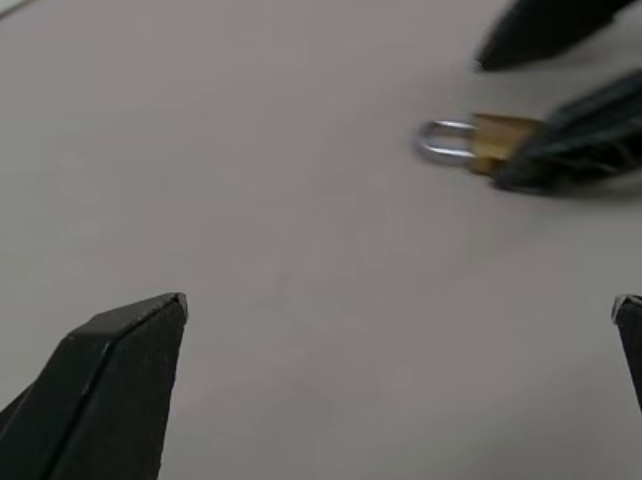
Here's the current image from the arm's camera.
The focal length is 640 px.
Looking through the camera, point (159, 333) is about 89 mm away.
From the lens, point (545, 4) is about 214 mm away.
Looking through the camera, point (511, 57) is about 228 mm away.
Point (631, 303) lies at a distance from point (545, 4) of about 147 mm.
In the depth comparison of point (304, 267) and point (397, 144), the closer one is point (304, 267).
